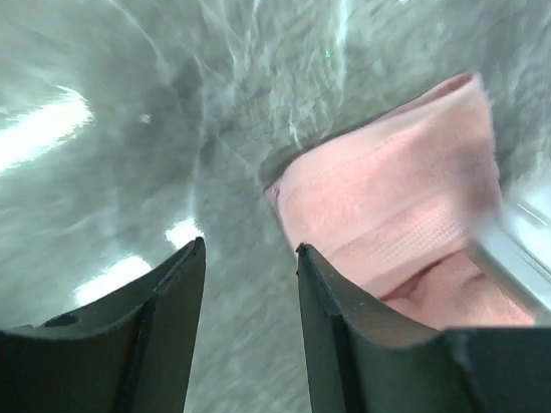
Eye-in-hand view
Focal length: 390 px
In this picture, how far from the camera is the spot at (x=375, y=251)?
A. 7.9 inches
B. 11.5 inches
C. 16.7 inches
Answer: B
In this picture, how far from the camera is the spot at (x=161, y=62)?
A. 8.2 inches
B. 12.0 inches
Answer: A
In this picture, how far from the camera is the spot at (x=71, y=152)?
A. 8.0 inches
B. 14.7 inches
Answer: A
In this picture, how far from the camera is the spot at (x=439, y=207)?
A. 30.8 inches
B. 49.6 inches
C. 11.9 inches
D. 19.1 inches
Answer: C
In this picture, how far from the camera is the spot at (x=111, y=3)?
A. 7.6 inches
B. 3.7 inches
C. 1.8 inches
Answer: A
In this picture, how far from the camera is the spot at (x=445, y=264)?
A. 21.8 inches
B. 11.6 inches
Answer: B
